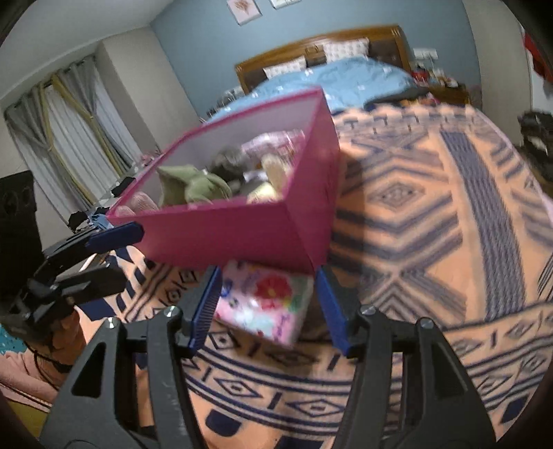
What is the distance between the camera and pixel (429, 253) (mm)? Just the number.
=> 142
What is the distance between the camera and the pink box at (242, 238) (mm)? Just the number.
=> 146
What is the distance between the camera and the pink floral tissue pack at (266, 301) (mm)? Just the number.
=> 137
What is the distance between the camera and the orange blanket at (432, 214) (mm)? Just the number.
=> 163
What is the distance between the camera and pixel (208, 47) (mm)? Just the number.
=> 1847
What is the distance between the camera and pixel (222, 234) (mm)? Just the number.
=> 151
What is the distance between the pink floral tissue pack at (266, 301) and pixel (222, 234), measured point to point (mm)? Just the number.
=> 57
